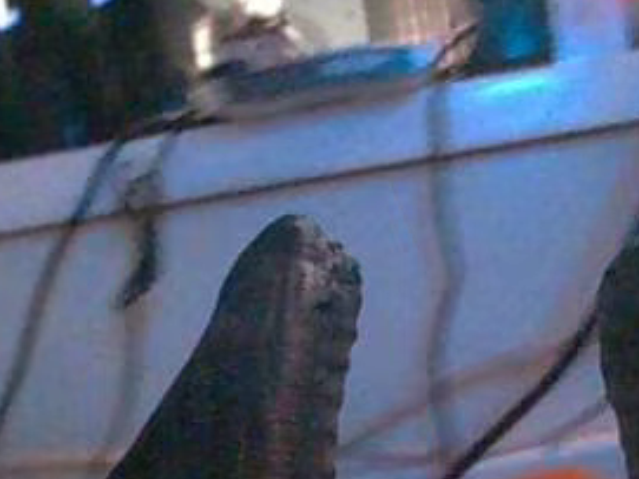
<question>How far does the spot at pixel (97, 192) lie from the point of view of this shot?</question>
<answer>49.4 centimetres</answer>
<question>How far does the camera sit from the spot at pixel (314, 204)?</question>
<answer>49.5 centimetres</answer>
<question>For this image, determine the depth of the spot at pixel (392, 147).</question>
<answer>47.9 centimetres</answer>
